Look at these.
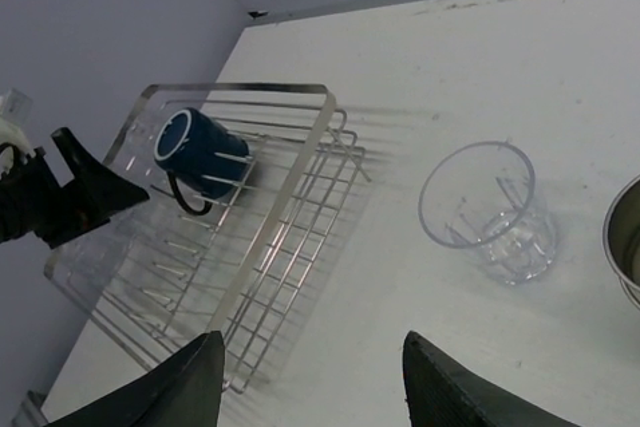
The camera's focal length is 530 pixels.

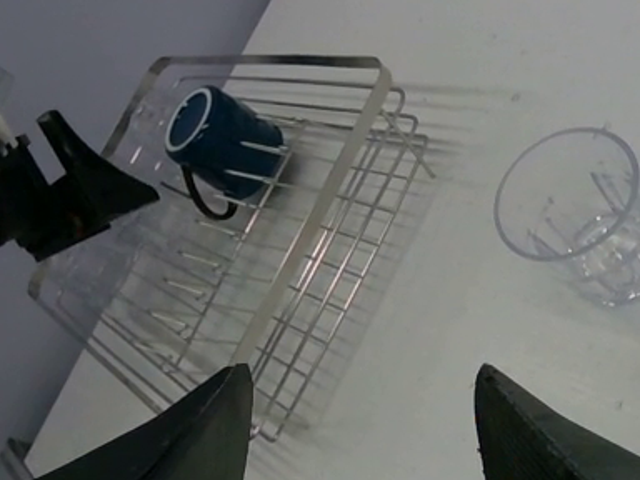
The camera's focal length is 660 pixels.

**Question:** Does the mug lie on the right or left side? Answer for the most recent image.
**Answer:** left

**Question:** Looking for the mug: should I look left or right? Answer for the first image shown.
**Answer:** left

